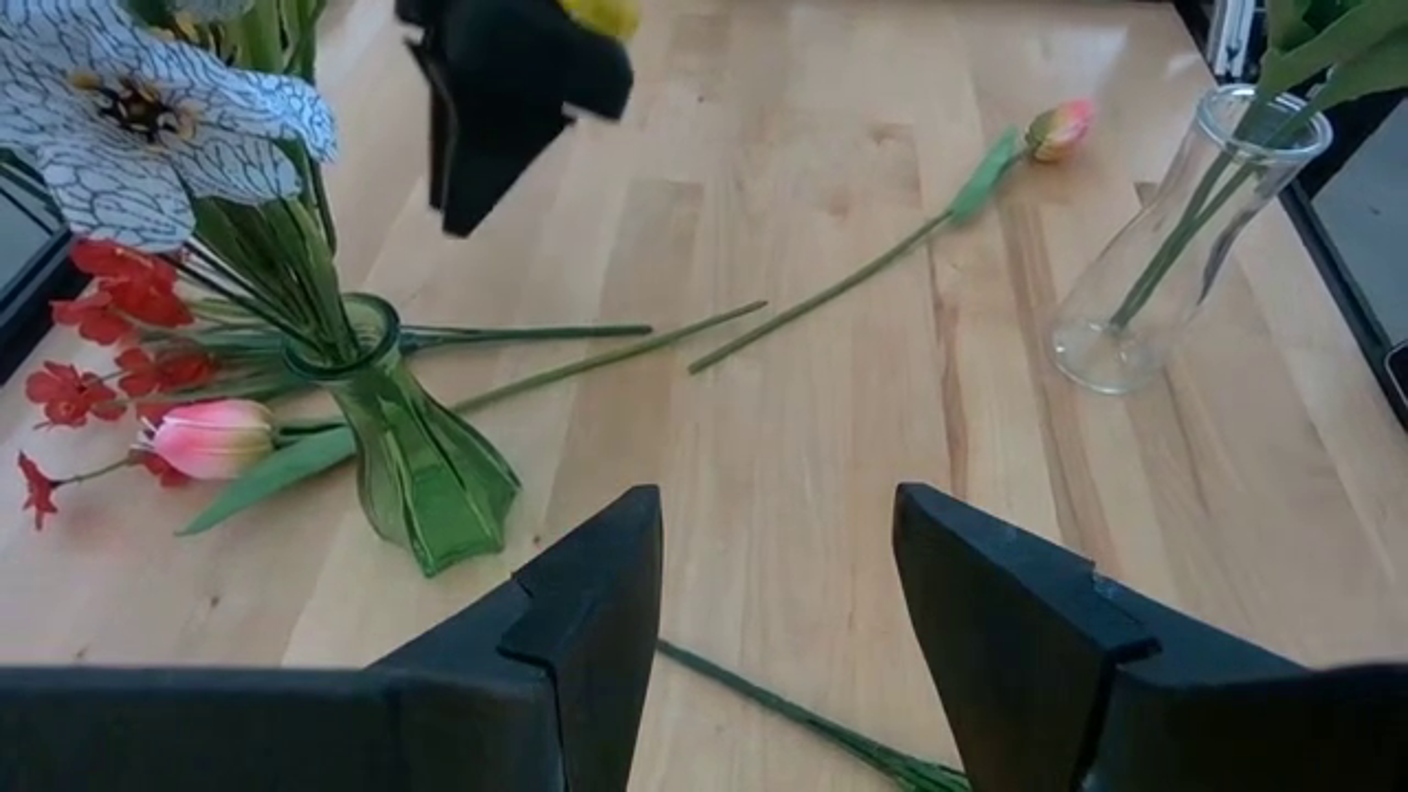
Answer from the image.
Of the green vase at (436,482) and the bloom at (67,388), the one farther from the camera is the bloom.
